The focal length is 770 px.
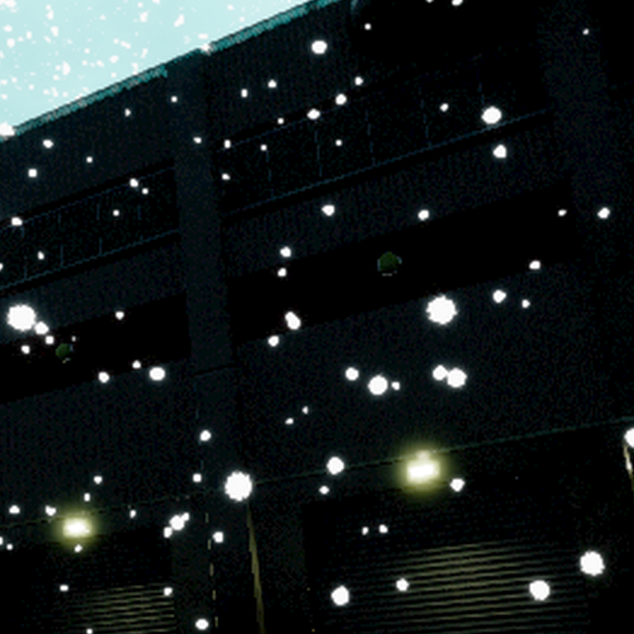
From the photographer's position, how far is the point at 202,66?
1836 cm

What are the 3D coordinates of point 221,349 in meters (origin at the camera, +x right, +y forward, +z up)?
(-2.05, 16.23, -0.78)

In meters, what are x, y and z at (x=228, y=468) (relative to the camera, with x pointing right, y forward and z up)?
(-1.84, 15.45, -3.15)

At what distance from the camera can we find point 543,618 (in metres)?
13.0

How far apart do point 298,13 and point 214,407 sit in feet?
28.8

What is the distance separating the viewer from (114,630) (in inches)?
633

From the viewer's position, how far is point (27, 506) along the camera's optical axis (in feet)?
57.0

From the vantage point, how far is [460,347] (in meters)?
14.5

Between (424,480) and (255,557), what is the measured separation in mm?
3711

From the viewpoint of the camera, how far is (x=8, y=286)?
758 inches

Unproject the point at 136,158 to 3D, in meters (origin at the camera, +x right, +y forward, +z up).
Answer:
(-4.31, 18.68, 3.60)

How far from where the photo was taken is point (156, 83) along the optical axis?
19019mm

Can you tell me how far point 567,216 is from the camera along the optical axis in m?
14.4

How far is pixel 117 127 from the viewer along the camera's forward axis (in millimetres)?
19159
